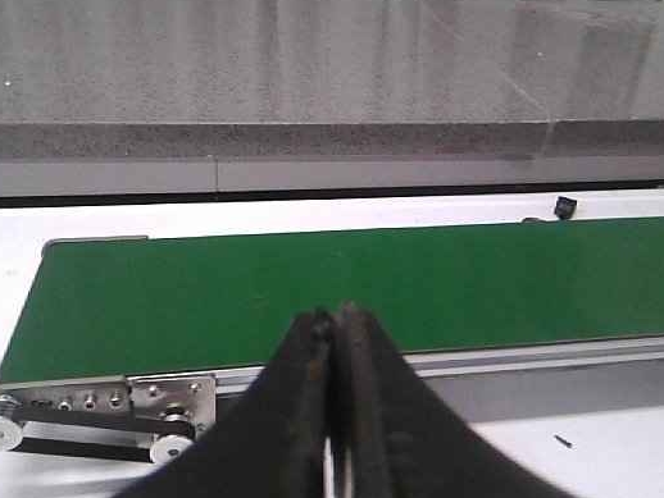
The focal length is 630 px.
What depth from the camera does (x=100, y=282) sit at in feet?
1.507

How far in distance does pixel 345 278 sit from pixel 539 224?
0.194 metres

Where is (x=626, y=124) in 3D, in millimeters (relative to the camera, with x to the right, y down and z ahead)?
(334, -141, 711)

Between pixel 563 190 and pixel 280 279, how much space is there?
447 millimetres

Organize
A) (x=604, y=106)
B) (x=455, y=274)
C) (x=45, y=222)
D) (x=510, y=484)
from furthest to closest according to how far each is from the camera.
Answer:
(x=604, y=106)
(x=45, y=222)
(x=455, y=274)
(x=510, y=484)

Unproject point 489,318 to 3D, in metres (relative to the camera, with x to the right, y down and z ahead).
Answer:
(0.111, 0.048, 0.448)

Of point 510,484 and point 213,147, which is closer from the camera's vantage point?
point 510,484

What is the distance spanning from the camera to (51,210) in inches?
26.07

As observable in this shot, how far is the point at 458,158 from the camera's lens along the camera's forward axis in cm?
71.3

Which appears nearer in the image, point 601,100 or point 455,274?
point 455,274

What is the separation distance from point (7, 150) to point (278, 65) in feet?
1.127

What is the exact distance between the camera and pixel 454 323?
0.442m

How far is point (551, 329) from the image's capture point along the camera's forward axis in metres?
0.440

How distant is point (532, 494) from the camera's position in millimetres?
65

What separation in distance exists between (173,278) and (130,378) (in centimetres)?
10.0

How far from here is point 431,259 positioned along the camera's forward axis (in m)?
0.505

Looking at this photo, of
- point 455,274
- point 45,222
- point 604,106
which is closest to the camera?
point 455,274

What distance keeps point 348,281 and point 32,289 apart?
225 millimetres

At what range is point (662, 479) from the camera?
1.412 feet

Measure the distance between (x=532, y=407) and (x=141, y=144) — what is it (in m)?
0.442

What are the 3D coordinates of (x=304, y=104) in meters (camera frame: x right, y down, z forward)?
(-0.031, -0.162, 0.696)

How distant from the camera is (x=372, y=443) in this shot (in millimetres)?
77

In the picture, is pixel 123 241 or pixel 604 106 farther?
pixel 604 106
